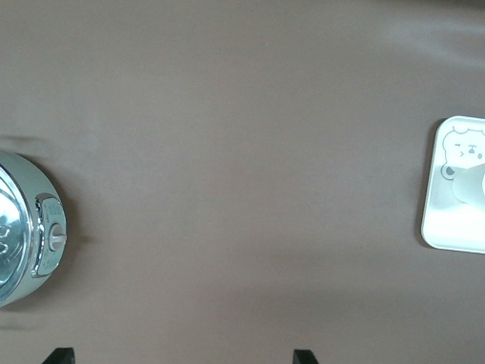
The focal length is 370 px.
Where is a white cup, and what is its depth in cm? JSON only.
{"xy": [480, 185], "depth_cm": 54.2}
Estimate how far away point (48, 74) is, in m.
0.598
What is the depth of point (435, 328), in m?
0.638
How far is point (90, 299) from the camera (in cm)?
62.7
